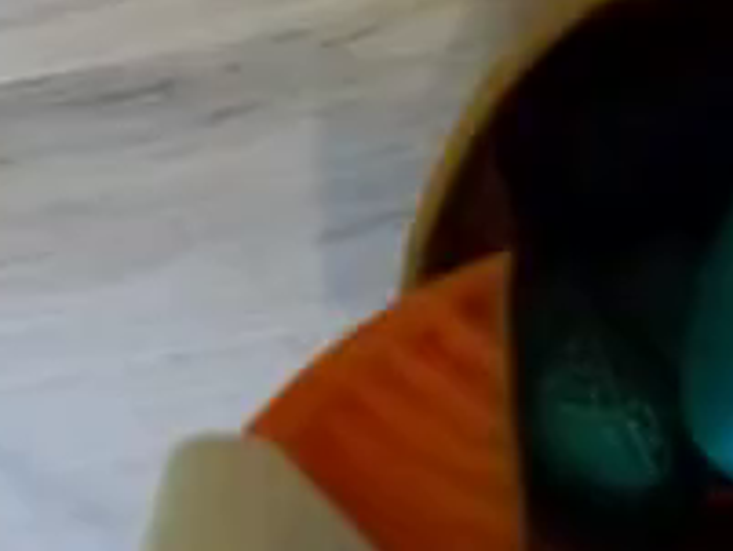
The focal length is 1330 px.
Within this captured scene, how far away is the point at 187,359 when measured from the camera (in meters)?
0.308

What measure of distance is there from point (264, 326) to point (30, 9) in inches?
3.30

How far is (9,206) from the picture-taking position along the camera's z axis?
0.306 metres

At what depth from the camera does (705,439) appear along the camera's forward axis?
0.214m

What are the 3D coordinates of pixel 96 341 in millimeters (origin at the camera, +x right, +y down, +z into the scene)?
(-60, 15, 309)

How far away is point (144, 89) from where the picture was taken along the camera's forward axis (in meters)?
0.298

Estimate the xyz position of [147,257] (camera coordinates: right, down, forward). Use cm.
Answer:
(-4.8, -0.4, 30.5)

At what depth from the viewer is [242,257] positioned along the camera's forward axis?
0.302 metres

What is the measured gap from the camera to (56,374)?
31.2 centimetres

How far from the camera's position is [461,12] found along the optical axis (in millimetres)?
288

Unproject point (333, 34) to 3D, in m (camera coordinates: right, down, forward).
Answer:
(-0.006, -0.052, 0.292)

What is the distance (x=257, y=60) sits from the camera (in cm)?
29.4

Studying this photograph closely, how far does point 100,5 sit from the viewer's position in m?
0.296

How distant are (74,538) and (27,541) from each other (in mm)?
11
